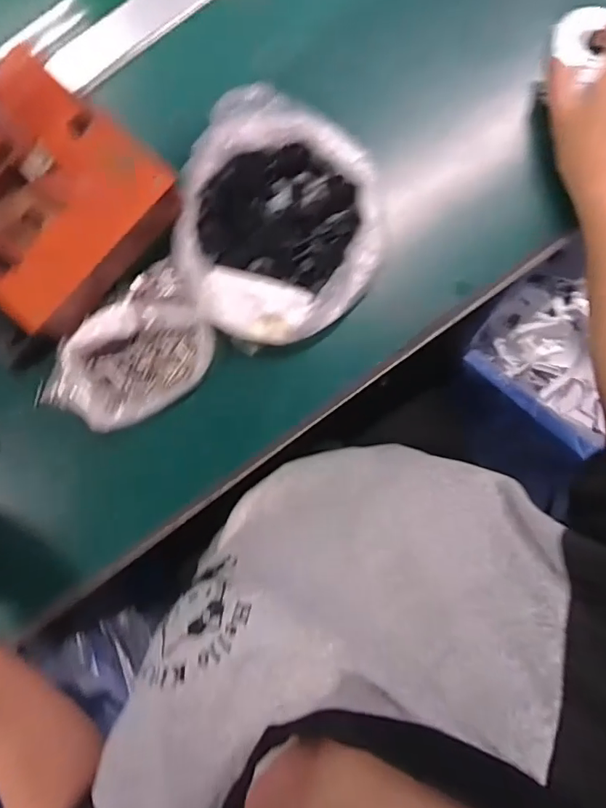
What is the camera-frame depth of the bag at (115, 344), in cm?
39.6
